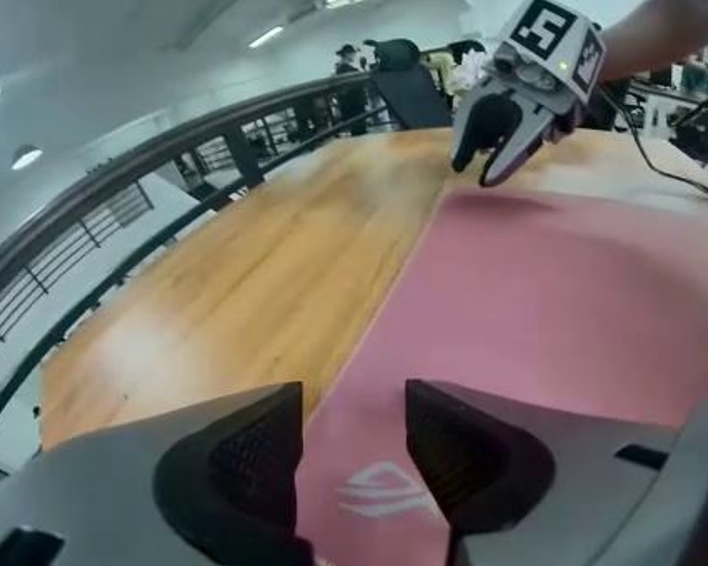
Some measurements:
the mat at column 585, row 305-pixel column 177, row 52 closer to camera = The mat at column 585, row 305.
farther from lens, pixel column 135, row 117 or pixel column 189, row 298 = Pixel column 135, row 117.
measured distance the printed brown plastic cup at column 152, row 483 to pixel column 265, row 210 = Printed brown plastic cup not found.
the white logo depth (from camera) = 11.9 centimetres.
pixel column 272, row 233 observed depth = 36.9 centimetres.
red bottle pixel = Not in the image.
